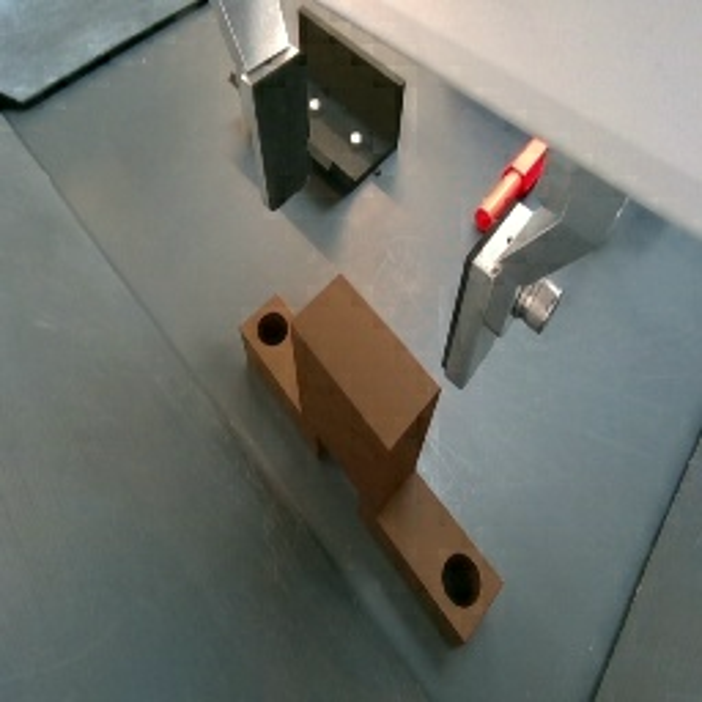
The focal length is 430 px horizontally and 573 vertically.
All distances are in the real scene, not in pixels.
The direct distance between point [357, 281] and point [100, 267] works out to 18.2 cm.
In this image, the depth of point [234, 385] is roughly 28.3 cm.
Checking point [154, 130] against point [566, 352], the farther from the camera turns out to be point [154, 130].
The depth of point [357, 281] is 32.0 cm.
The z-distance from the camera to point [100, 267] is 29.7 cm.
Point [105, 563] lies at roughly 16.3 cm from the camera.
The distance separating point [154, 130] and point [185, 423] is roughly 24.6 cm.
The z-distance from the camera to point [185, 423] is 23.9 cm.
